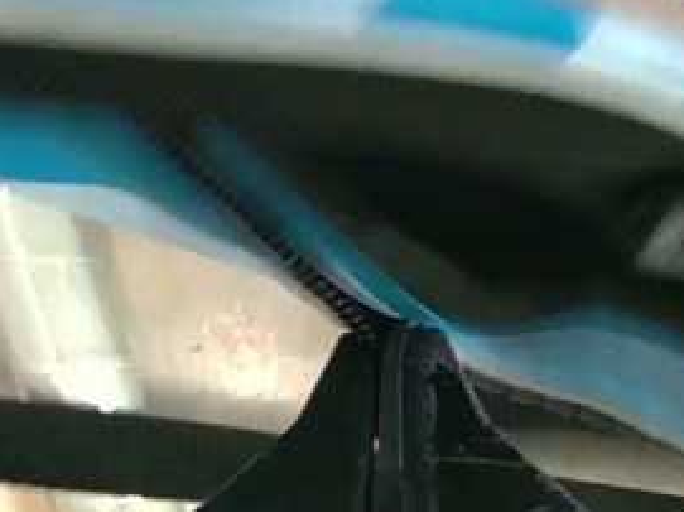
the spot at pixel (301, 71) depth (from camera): 14 centimeters
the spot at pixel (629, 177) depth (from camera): 17 centimeters
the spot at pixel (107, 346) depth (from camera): 27 centimeters
